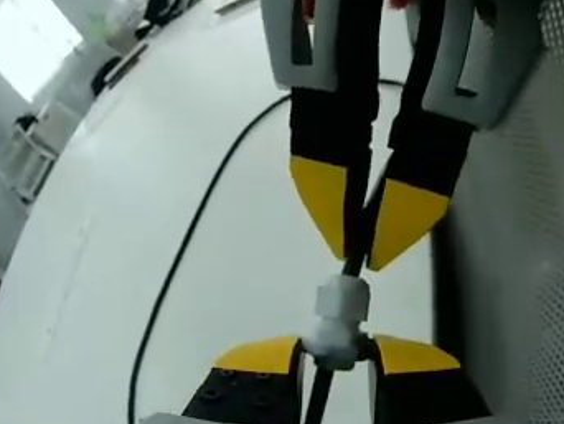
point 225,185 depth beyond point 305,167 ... 0.307 metres.
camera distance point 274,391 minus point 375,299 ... -0.166 metres.
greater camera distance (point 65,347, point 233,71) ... Point 233,71.
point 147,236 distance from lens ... 0.452 metres.
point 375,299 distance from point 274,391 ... 0.181 metres.
